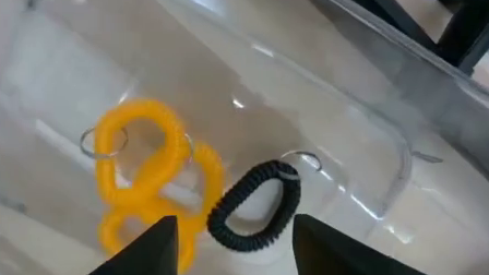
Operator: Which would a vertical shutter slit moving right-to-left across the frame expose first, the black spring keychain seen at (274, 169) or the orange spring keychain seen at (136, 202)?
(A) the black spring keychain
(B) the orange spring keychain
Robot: (A)
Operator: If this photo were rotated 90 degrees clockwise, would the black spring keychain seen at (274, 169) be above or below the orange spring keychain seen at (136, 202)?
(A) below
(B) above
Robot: (A)
